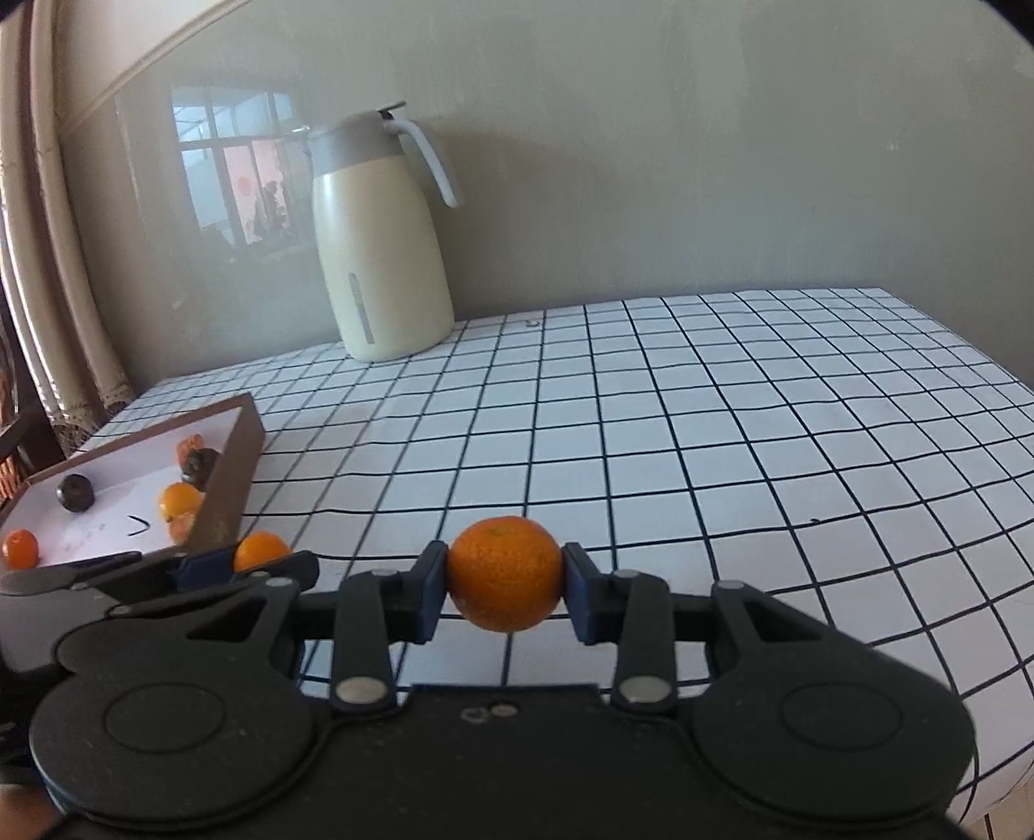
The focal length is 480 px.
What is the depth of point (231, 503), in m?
0.29
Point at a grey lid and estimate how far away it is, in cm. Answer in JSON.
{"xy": [360, 138], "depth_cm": 39.4}
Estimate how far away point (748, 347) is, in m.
0.40
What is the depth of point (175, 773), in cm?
3.3
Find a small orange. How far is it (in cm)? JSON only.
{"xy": [504, 570], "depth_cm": 12.4}
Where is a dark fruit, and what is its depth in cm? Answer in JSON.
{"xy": [199, 462], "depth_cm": 33.8}
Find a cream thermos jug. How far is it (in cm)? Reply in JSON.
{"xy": [375, 231], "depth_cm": 43.5}
